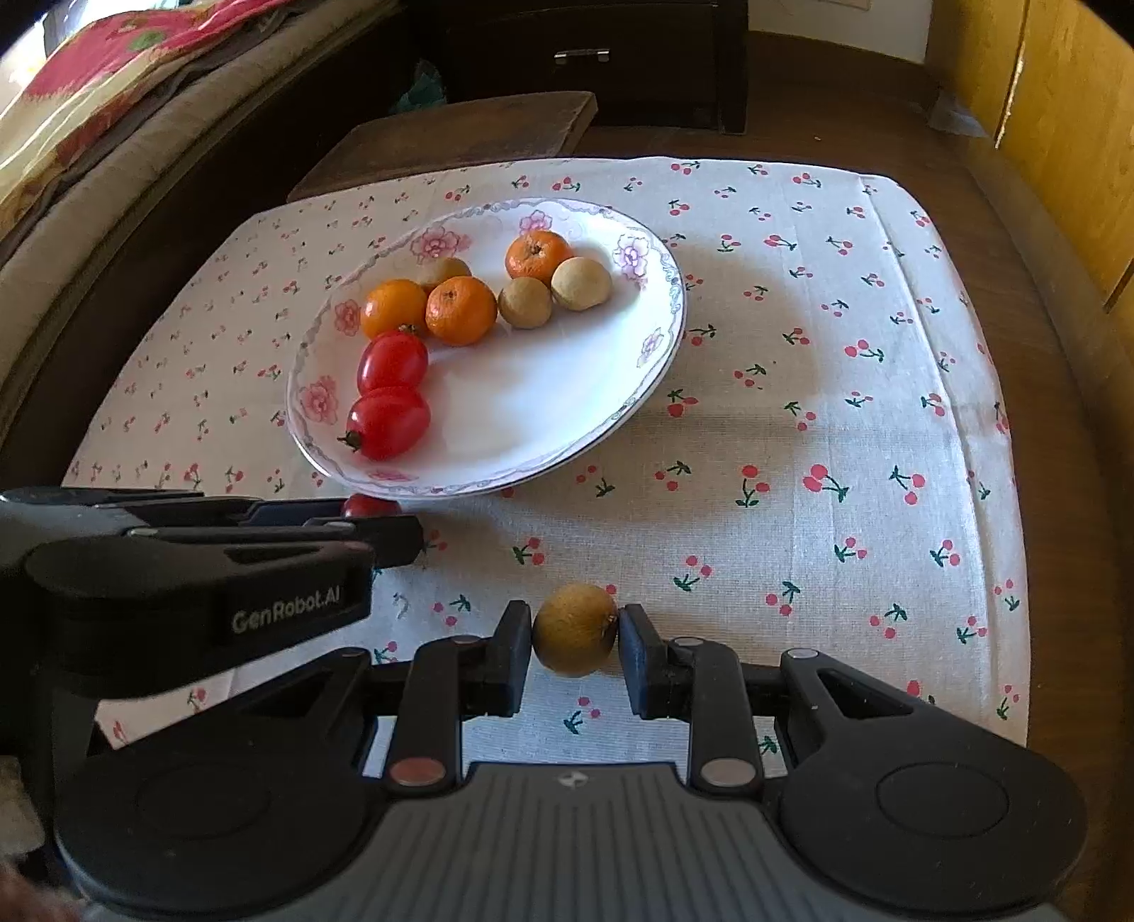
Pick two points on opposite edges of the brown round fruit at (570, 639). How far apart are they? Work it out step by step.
Actual size ≈ 2.6 cm
Opposite edges: (556, 672), (593, 586)
Apparent size = √((593 - 556)² + (672 - 586)²) = 94 px
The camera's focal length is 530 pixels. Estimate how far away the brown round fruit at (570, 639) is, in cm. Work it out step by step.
Depth = focal length · actual size / apparent size = 530 · 2.6 / 94 = 14.7 cm
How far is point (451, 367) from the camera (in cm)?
24.5
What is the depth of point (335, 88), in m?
0.524
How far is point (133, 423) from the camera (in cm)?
28.3
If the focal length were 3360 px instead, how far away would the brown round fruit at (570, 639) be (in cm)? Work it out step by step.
Depth = focal length · actual size / apparent size = 3360 · 2.6 / 94 = 92.9 cm
